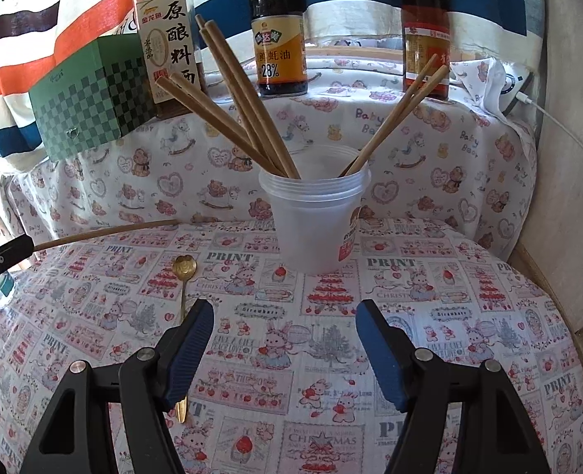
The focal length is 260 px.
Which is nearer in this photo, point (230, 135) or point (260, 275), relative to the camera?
point (230, 135)

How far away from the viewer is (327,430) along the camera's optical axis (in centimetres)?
13.1

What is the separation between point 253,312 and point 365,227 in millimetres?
169

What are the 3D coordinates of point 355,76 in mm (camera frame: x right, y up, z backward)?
(91, 225, -299)

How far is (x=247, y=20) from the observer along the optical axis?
0.753ft

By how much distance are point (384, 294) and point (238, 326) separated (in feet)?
0.442

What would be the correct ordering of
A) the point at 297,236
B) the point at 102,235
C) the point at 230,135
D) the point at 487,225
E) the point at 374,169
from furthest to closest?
1. the point at 102,235
2. the point at 487,225
3. the point at 374,169
4. the point at 297,236
5. the point at 230,135

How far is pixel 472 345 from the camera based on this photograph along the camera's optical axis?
0.535ft

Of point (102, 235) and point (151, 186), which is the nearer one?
point (151, 186)

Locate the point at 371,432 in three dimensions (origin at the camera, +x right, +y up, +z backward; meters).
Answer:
(0.054, -0.129, -0.126)

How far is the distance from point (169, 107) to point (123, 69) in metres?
0.085

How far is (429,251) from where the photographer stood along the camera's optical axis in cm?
26.0

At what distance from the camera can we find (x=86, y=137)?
0.227 metres

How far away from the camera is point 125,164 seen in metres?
0.272

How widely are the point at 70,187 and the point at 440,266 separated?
0.539 meters

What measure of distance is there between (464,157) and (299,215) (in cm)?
22.7

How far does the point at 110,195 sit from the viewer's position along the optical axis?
300 millimetres

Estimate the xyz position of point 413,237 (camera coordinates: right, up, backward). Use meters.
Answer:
(0.147, 0.000, -0.282)

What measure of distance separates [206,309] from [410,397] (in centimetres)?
8.6

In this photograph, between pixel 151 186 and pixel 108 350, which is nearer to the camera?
pixel 108 350

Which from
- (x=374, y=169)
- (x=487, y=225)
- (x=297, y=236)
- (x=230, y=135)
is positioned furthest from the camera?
(x=487, y=225)

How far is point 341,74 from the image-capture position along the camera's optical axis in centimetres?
30.0

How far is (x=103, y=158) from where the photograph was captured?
267mm
